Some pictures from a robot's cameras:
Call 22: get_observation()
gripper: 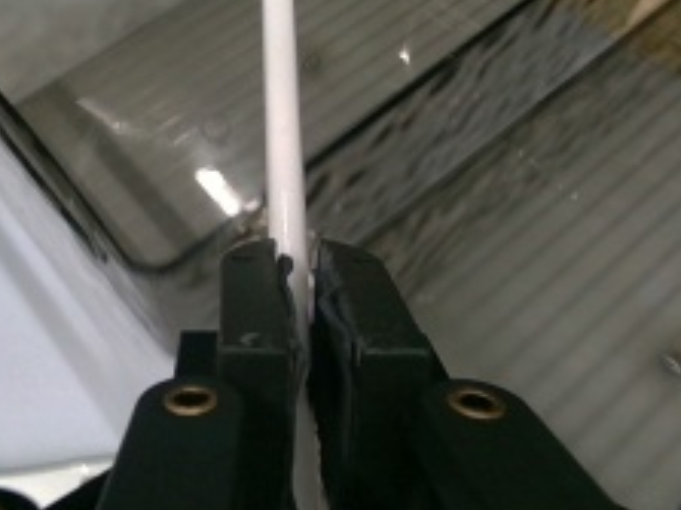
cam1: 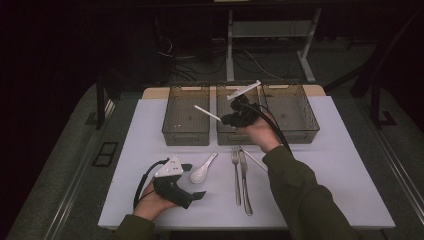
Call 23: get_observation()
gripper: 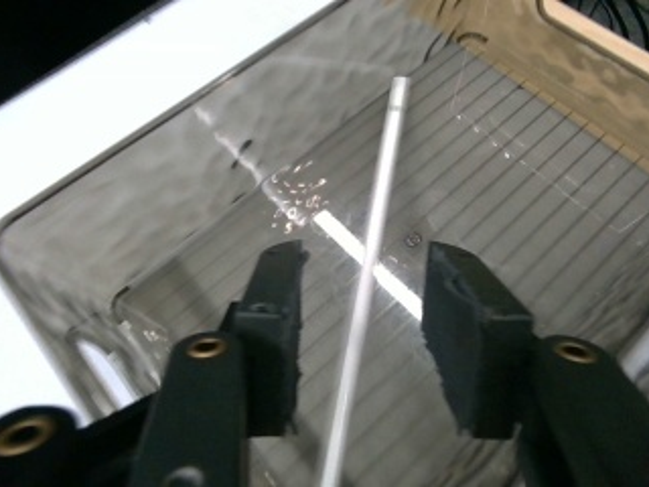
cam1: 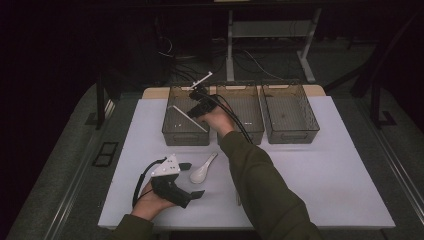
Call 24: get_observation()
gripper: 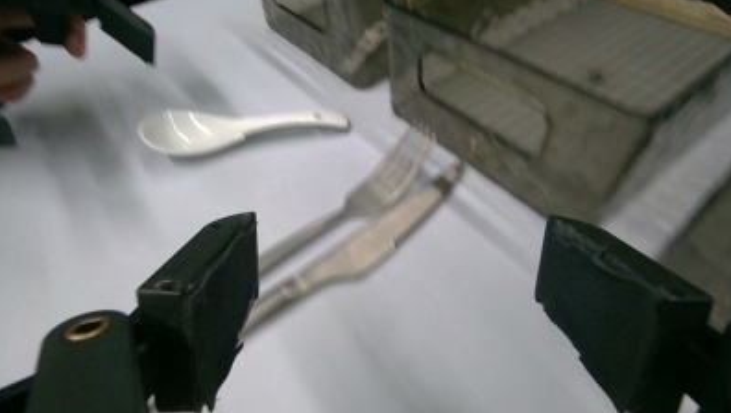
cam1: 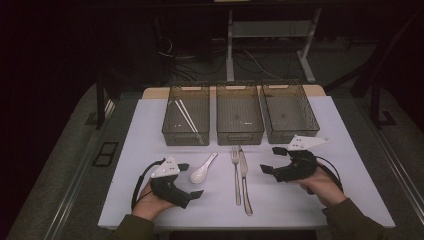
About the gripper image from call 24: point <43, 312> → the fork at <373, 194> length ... 0.18m.
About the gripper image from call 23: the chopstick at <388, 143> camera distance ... 0.23m.
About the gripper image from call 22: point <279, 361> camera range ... 0.07m.
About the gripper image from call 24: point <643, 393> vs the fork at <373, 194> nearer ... Point <643, 393>.
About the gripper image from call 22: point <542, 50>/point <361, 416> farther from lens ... Point <542, 50>.
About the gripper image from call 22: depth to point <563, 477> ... 0.06m.
